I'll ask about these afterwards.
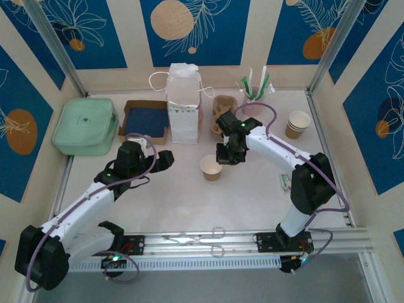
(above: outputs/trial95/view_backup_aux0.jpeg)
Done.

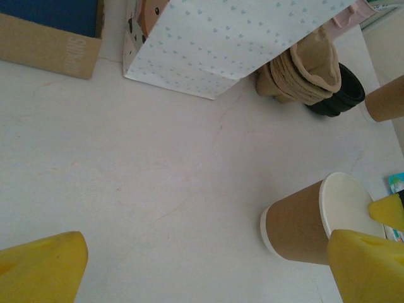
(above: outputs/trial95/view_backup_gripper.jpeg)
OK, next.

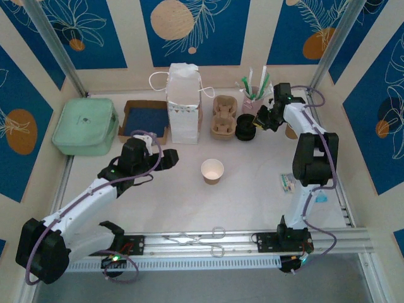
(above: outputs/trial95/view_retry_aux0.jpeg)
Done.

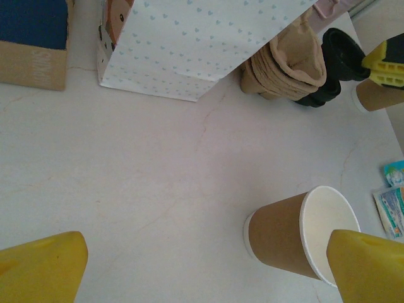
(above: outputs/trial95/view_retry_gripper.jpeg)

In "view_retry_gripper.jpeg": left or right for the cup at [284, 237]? right
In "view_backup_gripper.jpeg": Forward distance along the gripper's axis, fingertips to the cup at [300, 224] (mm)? 106
